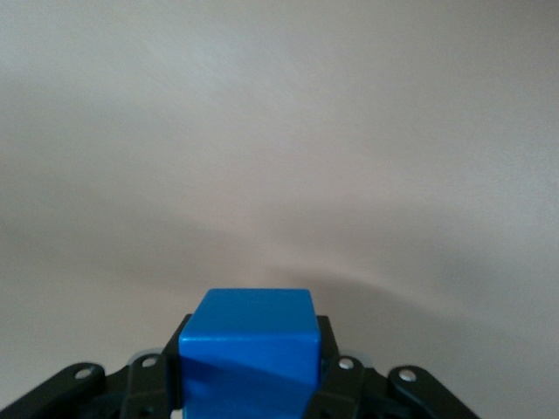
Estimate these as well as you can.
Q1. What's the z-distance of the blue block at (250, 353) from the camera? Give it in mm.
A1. 114 millimetres.

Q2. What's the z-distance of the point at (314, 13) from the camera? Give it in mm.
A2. 220 millimetres.

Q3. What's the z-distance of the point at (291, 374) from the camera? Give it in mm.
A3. 116 millimetres.

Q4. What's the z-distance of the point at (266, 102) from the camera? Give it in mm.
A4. 235 millimetres.

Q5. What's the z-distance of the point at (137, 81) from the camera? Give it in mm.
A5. 245 millimetres.

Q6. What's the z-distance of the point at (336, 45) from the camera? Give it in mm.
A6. 222 millimetres.

